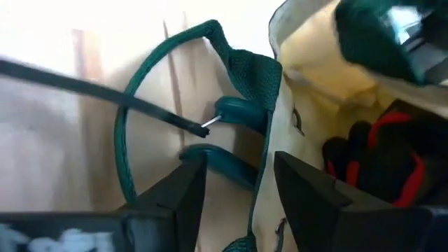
Give the along-axis distance from the fingertip plane to the green bag handle near (254, 70). Measure in mm. -> around 26 millimeters
My fingers vs the green bag handle near (254, 70): how far apart, left to right (mm)? -> 6 millimeters to the right
